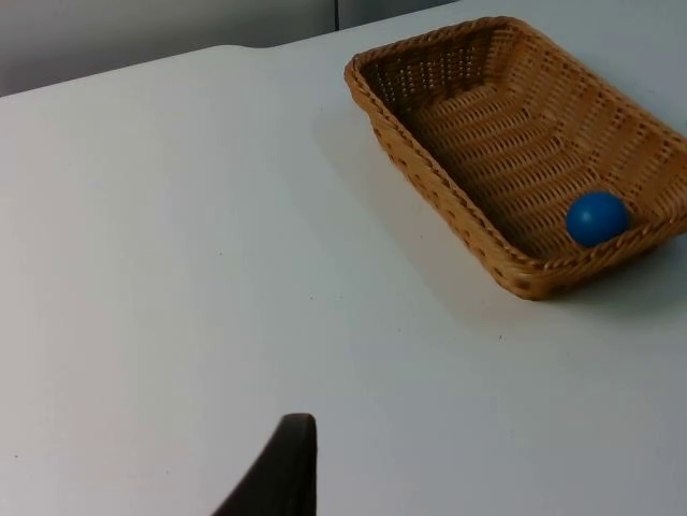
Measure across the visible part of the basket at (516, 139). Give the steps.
True size ≈ 18.0 cm
Opposite edges: (439, 214), (597, 76)
Size in pixels = sqrt((597 - 439)^2 + (214 - 76)^2) = 210 px
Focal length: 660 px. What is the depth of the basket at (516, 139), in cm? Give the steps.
Distance = focal length * true size / size in pixels = 660 * 18.0 / 210 = 56.6 cm
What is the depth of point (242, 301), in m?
0.490
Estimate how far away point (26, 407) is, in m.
0.435
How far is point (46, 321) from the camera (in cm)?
48.3
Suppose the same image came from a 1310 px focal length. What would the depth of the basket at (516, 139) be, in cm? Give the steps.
Distance = focal length * true size / size in pixels = 1310 * 18.0 / 210 = 112.3 cm
